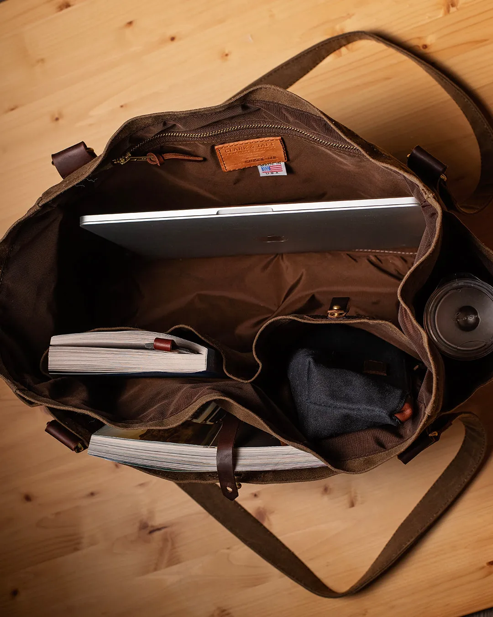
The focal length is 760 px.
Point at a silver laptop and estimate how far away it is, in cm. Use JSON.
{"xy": [265, 229], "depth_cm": 67.9}
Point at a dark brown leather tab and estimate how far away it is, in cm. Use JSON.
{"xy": [227, 456], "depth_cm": 63.4}
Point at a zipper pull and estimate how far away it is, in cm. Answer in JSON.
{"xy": [156, 157], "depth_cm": 65.8}
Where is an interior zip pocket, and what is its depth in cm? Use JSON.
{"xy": [225, 131], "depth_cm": 63.5}
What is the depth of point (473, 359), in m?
0.641
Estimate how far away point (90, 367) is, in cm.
65.4
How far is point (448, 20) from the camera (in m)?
0.746
